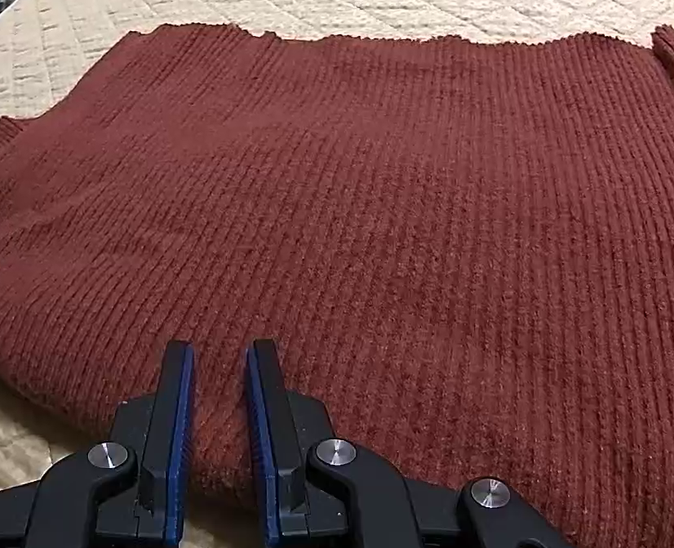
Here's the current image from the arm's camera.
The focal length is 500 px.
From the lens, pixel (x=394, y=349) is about 0.123 meters away.
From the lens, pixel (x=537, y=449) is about 0.103 meters away.
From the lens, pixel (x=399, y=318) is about 0.127 meters away.
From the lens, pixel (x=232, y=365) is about 0.126 meters away.
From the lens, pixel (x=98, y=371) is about 0.128 meters away.
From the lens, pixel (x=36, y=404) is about 0.147 meters away.
